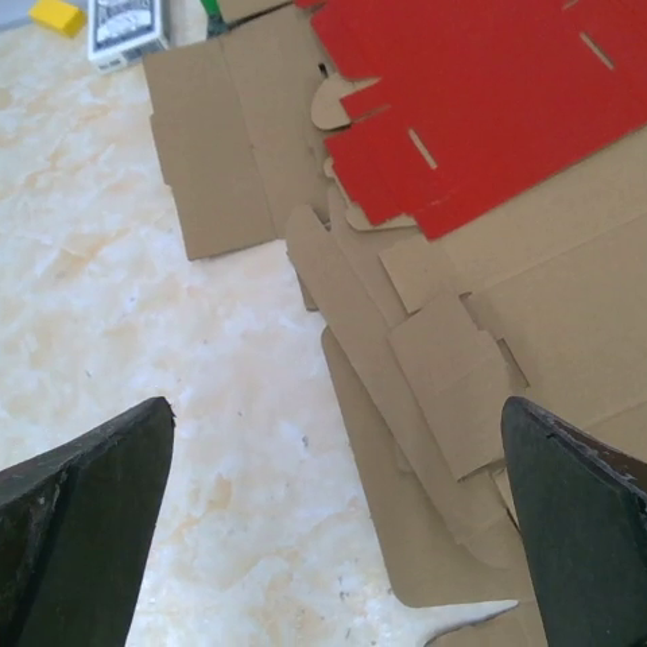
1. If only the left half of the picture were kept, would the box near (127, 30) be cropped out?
No.
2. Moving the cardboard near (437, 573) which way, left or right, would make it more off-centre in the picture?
Right.
